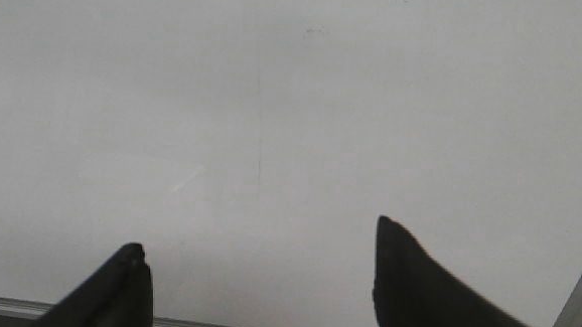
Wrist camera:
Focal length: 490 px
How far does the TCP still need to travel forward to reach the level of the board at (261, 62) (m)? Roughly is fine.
0.20
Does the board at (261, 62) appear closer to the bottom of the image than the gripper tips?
no
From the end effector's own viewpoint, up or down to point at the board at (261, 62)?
up
